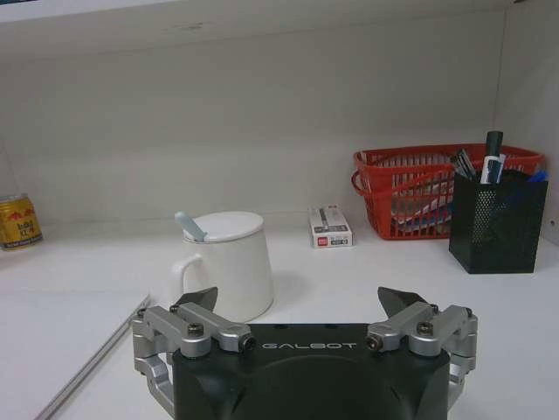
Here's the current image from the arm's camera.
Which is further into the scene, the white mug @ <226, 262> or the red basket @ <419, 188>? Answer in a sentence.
The red basket is the more distant one.
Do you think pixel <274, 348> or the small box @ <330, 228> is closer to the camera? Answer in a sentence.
Pixel <274, 348> is in front.
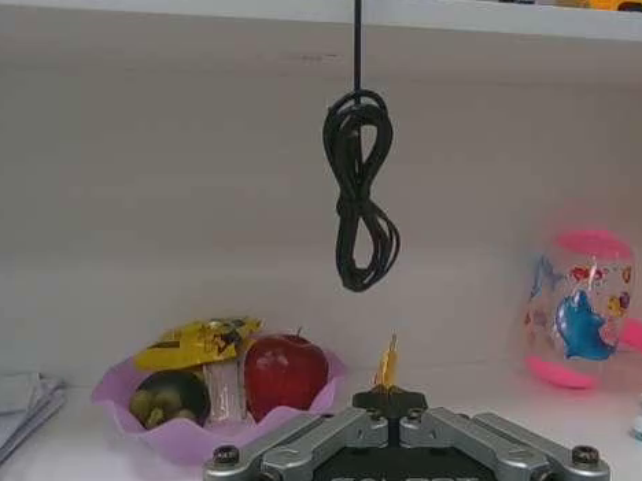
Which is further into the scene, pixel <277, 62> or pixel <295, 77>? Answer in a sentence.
Pixel <295, 77> is the more distant one.
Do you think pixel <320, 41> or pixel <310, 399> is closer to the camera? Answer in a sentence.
Pixel <320, 41> is in front.
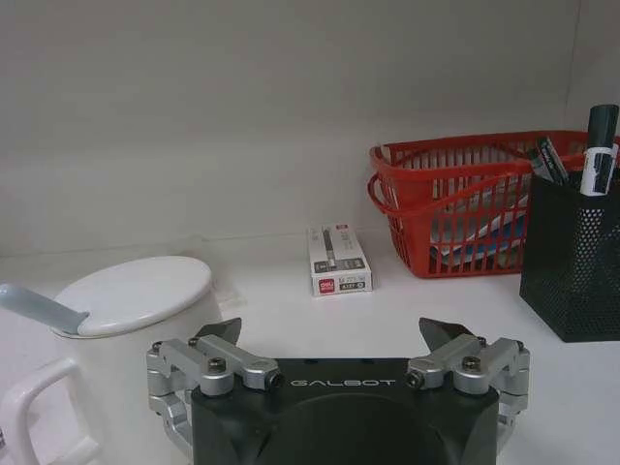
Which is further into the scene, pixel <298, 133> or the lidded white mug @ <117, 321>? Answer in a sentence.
Pixel <298, 133> is the more distant one.
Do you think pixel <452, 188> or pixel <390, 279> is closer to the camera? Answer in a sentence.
Pixel <452, 188> is in front.
